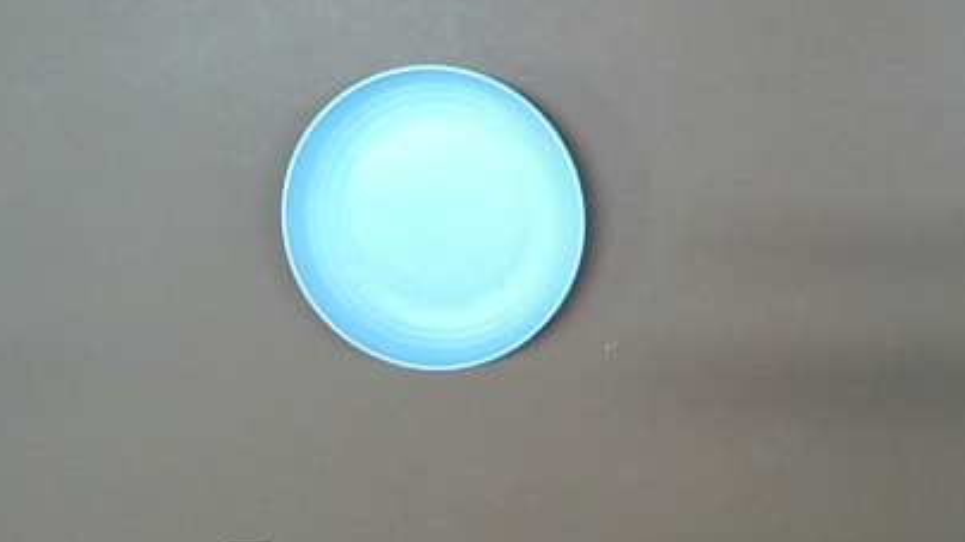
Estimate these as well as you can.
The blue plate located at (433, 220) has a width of 0.20 m.
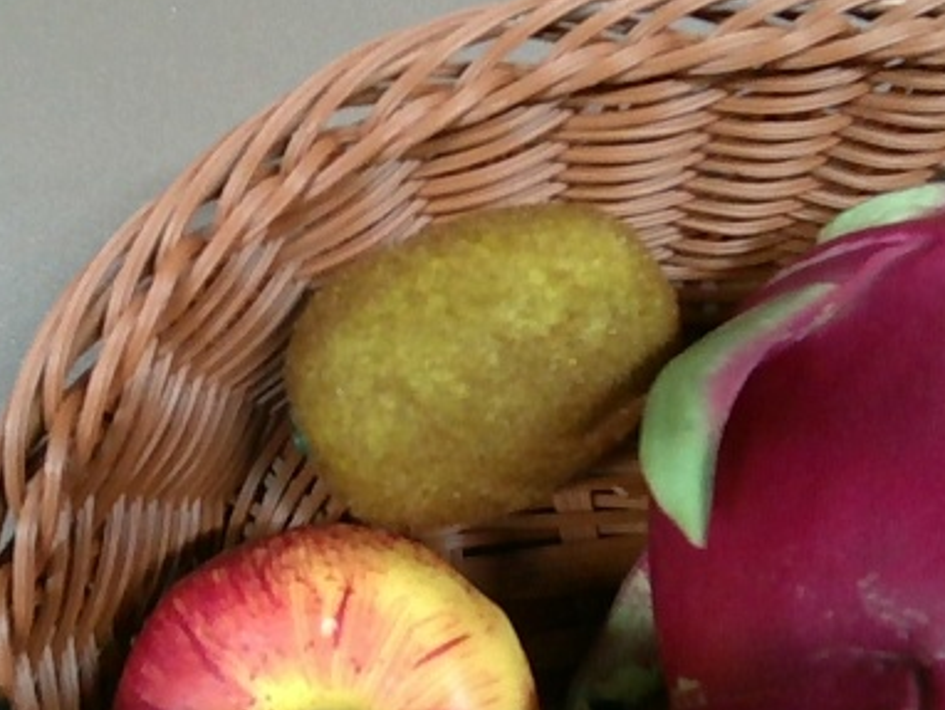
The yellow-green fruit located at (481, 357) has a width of 0.07 m.
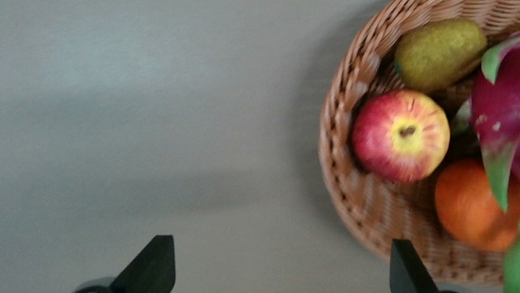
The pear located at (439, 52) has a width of 0.07 m.
